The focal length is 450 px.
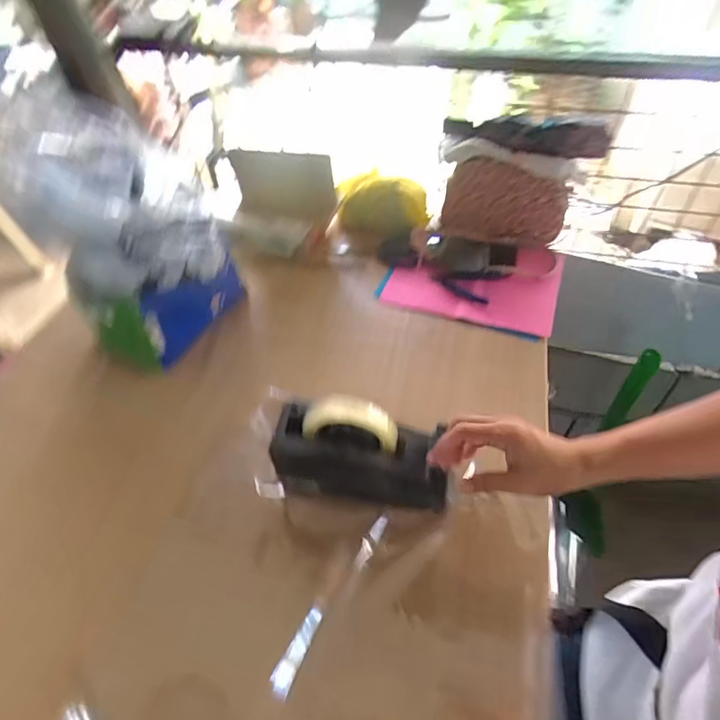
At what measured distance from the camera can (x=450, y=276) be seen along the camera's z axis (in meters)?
0.801

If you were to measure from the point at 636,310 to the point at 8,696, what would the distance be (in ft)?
4.351

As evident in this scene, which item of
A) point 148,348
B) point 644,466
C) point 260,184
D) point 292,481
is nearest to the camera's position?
point 644,466

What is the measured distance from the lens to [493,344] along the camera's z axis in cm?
70.2

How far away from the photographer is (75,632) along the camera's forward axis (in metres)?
0.693

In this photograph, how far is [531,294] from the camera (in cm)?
81.1

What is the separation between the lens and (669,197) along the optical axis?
90.1 cm

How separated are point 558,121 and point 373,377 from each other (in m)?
0.538

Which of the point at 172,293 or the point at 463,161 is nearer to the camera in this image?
the point at 172,293

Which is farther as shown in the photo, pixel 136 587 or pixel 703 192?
pixel 703 192

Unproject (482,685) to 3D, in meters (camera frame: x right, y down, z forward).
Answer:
(0.184, 0.489, 0.682)

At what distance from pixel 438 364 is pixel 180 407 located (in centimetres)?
43.0

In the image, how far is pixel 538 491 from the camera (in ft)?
1.315

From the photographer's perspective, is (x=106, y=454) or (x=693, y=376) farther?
(x=693, y=376)

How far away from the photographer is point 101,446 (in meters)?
0.746

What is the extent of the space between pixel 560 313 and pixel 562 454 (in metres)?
0.771

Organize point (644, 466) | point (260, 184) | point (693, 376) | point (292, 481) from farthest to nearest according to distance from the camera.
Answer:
1. point (693, 376)
2. point (260, 184)
3. point (292, 481)
4. point (644, 466)

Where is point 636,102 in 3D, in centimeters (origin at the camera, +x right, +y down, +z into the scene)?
(50.7, -47.2, 83.2)

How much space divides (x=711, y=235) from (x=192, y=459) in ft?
3.615

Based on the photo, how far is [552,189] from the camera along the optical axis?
0.826 metres

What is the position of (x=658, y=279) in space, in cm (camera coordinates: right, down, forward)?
(64.0, -17.2, 97.3)

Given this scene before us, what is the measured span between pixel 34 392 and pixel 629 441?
2.628 feet

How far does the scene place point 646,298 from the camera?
1.019m
